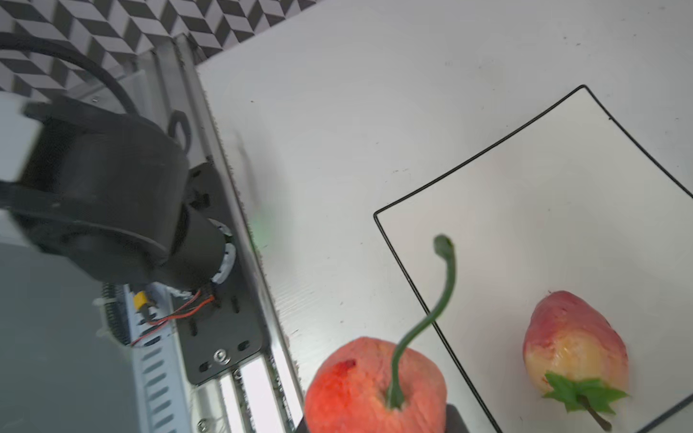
(1) Could you estimate how far the round red fruit seen at (374,413) is from the camera? Reply in plain English.
Solution: About 6.7 cm.
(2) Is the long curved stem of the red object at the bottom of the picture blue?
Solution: No, the stem is green.
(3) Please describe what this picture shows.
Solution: A red fruit-like object with a curved green stem is at the gripper above a white surface, with another fruit-like object lying inside a black-outlined area and robotic equipment on the left.
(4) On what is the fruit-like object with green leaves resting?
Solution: On the white surface, within the black outline.
